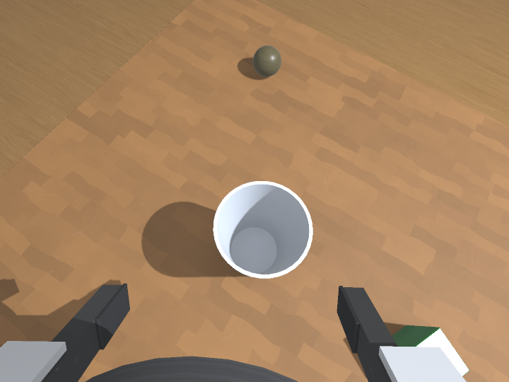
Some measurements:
the move, not forward, that aims the claw at the ball located at (x=266, y=61)? (Unit: cm)
2.0 right, 14.6 up
Where does the cup located at (x=263, y=229) sit laterally compared with the fingertips? (Unit: cm)
1.6 right
how much sideways and how much vertical for the gripper to target the point at (x=213, y=172)
(Unit: cm)
4.5 left, 0.8 up
Measure the sideways offset of the point at (x=276, y=83) from the jaws. (Unit: cm)
3.5 right
how far till the fingertips are even with the ball located at (x=266, y=61)
(Unit: cm) Digits only.
31.2
How far in the gripper's pointing direction does the cup located at (x=263, y=229) lie beyond the fingertips? (Unit: cm) Digits only.
20.1
